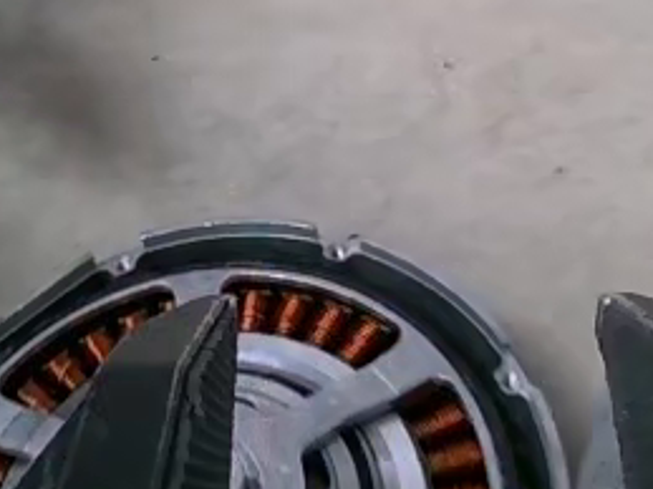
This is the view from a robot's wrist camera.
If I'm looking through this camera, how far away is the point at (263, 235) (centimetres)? About 15.5 centimetres.
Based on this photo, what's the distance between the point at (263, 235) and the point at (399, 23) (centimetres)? About 8.2 centimetres.
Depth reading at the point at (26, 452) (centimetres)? About 13.5 centimetres.
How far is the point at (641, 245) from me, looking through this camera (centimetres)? About 17.2 centimetres.
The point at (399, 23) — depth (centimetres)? About 21.7 centimetres.
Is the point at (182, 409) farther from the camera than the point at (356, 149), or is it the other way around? The point at (356, 149).
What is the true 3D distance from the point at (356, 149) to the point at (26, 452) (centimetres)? About 8.9 centimetres.
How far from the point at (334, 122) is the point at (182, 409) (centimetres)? About 12.8 centimetres.
